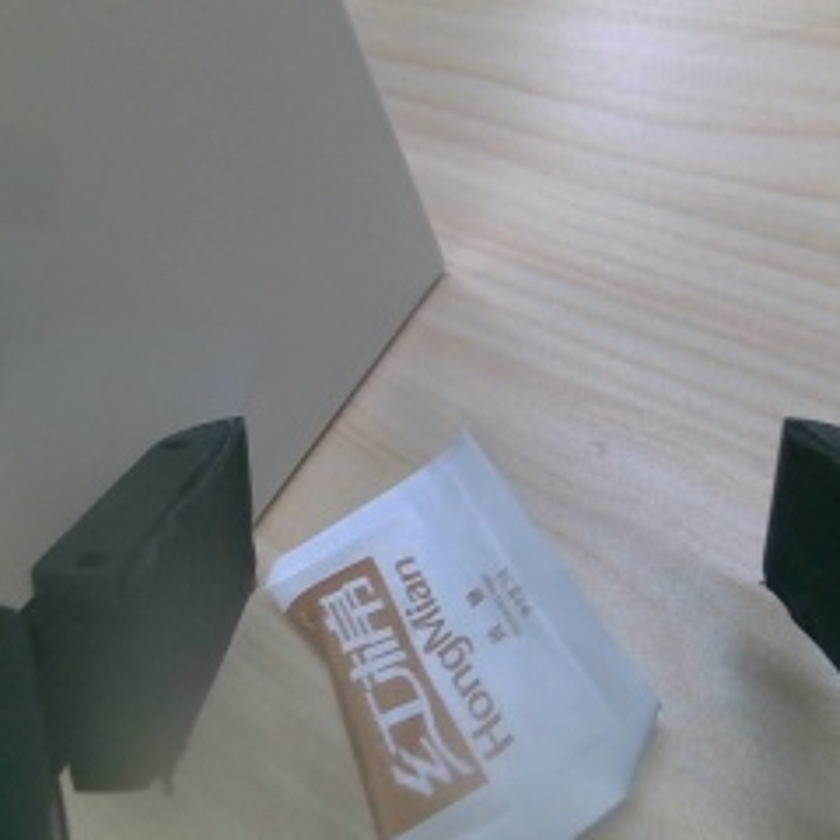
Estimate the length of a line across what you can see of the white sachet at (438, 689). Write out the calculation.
Physical size ≈ 4.7 cm
Endpoints: (355, 744), (582, 597)
Size in the image = √((582 - 355)² + (744 - 597)²) = 270 px
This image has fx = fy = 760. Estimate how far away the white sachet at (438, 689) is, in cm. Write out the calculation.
Distance = focal length × physical size / size in the image = 760 × 4.7 / 270 = 13.2 cm
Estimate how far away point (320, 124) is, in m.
0.133
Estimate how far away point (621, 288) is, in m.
0.167
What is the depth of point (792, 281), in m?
0.156
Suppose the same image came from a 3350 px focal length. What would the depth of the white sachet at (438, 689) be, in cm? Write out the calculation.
Distance = focal length × physical size / size in the image = 3350 × 4.7 / 270 = 58.3 cm
